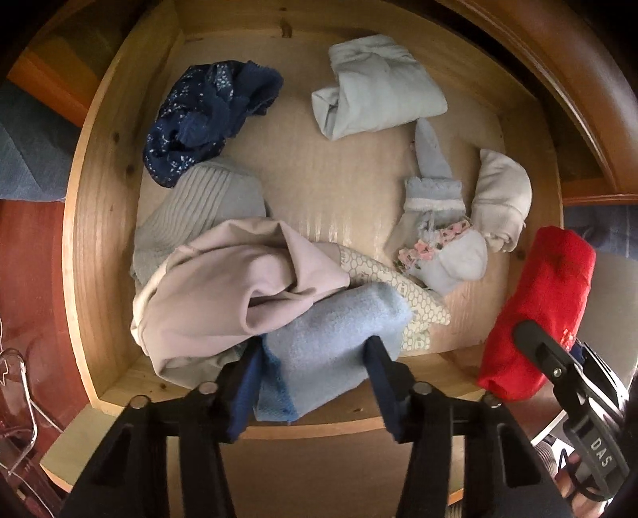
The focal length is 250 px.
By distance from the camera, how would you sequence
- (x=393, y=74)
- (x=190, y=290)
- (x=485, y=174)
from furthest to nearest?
(x=485, y=174) > (x=393, y=74) > (x=190, y=290)

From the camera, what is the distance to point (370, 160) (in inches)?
6.71

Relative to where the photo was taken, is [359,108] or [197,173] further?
[359,108]

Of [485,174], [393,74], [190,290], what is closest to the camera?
[190,290]

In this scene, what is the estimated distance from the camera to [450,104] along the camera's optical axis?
0.587ft

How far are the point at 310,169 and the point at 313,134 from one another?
2.9 cm

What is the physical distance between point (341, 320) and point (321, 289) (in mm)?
17

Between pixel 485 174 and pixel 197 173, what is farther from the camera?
pixel 485 174

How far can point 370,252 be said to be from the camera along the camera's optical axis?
179 millimetres

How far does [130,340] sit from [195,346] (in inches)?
3.78

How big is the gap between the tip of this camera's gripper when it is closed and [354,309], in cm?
3.1

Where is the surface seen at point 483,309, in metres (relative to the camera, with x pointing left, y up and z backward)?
(-0.176, -0.037, -0.211)

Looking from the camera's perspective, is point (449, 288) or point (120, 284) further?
point (449, 288)

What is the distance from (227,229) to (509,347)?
0.172m

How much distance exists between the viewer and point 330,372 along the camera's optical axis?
0.107m

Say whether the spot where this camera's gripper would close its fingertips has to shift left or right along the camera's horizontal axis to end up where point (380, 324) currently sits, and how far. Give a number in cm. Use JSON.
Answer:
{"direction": "right", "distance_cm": 3.2}

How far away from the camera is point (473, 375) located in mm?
157

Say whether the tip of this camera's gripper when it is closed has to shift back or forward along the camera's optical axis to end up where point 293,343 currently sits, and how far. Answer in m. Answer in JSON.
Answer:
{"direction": "back", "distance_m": 0.027}

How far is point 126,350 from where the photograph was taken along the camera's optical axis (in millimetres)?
130

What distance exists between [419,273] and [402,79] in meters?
0.146

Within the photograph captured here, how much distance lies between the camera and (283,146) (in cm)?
15.7

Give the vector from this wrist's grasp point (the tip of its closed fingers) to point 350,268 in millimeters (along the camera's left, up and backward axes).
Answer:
(-22, 38, -18)

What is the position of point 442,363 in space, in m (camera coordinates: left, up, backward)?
(-0.111, -0.078, -0.184)

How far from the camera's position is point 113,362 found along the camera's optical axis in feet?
0.364

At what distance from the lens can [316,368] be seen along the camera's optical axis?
0.343 feet

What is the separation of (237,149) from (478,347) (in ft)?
0.947

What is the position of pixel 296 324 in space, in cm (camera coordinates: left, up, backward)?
(0.8, -2.2, -10.6)
